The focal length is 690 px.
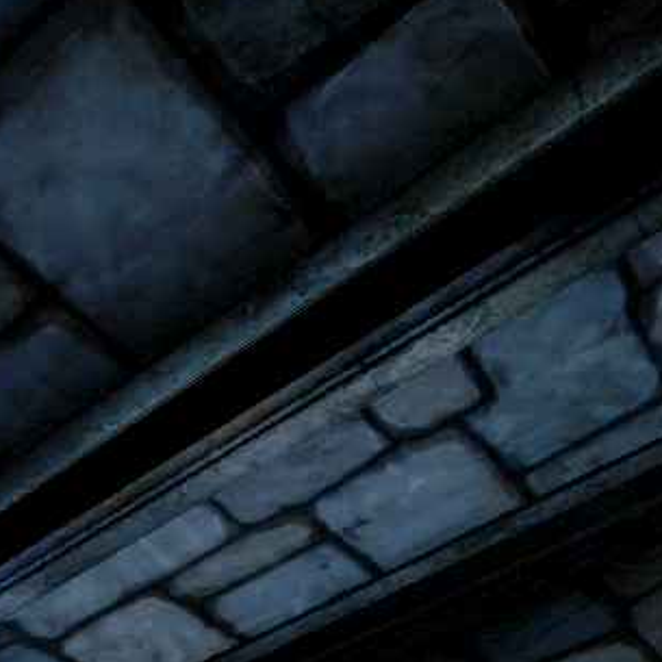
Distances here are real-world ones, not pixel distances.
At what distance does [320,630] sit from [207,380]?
1015 mm

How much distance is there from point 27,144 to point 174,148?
0.80 ft

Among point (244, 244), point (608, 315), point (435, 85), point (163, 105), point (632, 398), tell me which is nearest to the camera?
point (163, 105)

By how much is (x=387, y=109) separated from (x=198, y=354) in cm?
58

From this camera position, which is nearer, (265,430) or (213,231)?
(213,231)

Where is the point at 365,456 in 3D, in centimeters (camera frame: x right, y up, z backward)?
(7, -30, -167)

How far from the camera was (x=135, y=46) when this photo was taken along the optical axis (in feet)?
3.46

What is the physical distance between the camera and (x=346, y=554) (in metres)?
1.86

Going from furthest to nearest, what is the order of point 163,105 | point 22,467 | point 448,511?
point 448,511 → point 22,467 → point 163,105

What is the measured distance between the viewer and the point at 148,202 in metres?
1.20

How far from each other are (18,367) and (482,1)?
3.46 feet

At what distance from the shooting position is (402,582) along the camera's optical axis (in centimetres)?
194

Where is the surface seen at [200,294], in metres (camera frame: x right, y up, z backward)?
(-0.26, 0.07, -1.33)

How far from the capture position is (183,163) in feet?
3.84

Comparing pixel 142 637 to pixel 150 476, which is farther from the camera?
pixel 142 637

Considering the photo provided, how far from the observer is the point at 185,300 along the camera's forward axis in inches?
52.3

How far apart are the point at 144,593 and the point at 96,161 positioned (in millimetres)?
1223

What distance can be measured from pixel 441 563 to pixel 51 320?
1231 mm

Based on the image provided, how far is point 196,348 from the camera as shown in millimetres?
1373

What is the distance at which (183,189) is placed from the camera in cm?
120

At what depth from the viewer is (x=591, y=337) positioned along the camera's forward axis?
1582mm

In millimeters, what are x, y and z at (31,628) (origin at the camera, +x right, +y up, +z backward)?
(-847, -838, -1815)

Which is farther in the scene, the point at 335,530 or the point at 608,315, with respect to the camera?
the point at 335,530
